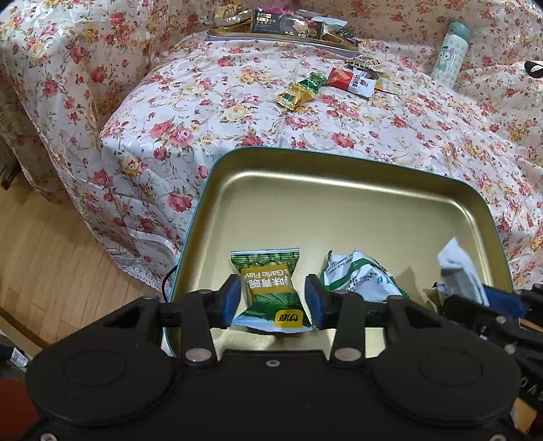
- Give the depth of pixel (470, 212) relative to the camera.
- 24.2 centimeters.
- How far from the camera would you say the crumpled white-and-green packet is? Not visible? Then just say "can't see it".
- 16.3 centimeters.
- Going by depth from the camera, is pixel (119, 315) the nearer one relative to pixel (223, 101)? Reply YES or NO.
- YES.
- Any gold tin tray in view? Reply YES or NO.
- YES.
